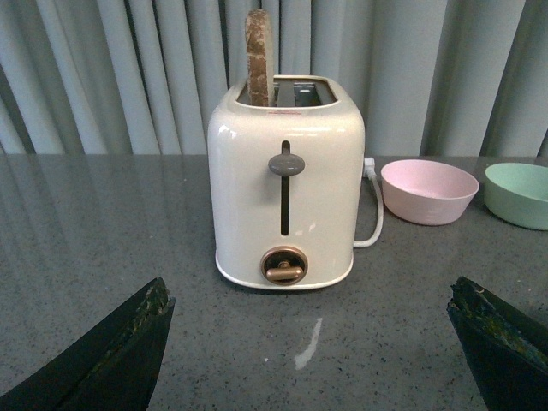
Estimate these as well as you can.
- Please estimate how far the toaster lies ahead of the gripper tips along its pointing axis. A rough figure will do.
- 133mm.
